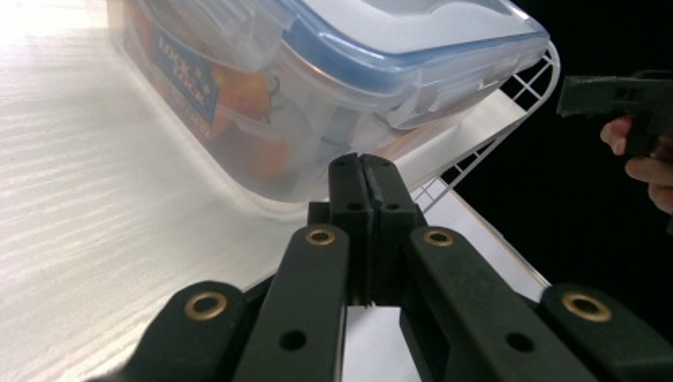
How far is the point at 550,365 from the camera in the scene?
0.047m

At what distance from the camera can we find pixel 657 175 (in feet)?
0.836

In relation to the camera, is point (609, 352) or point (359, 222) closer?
point (609, 352)

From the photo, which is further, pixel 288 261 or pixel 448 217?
pixel 448 217

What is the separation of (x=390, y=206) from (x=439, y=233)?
0.047ft

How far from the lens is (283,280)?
0.064 m

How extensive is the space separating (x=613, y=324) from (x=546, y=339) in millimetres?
14

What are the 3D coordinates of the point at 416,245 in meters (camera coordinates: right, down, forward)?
(0.017, 0.012, 0.075)

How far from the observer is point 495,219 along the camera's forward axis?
2.135 feet

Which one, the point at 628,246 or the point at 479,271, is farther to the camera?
the point at 628,246

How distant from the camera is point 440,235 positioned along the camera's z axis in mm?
78

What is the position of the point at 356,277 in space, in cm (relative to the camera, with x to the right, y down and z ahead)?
(0.5, 2.2, 8.8)

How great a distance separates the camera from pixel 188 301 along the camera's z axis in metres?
0.061

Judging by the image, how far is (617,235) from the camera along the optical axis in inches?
23.93

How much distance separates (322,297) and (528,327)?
0.032 m

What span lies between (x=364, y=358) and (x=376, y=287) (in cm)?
27.1

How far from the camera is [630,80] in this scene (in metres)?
0.229
